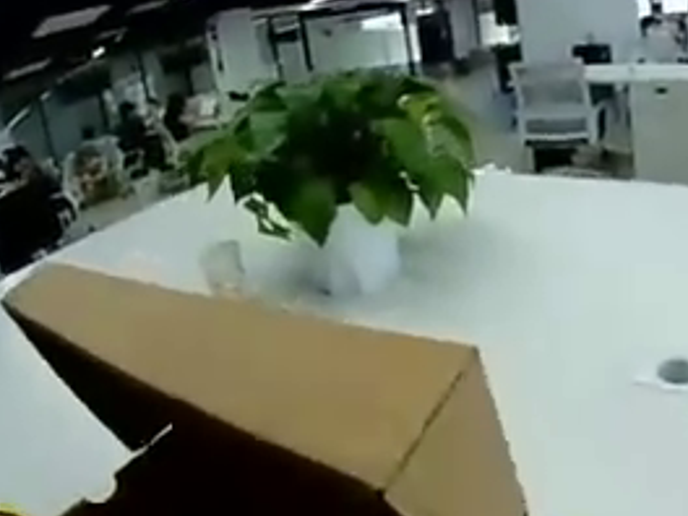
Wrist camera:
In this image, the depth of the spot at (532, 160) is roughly 3.41 m.
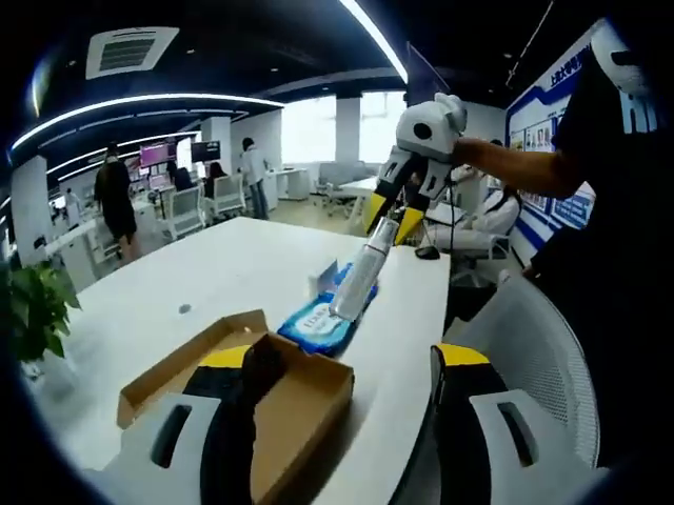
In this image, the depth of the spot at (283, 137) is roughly 5.39 m.
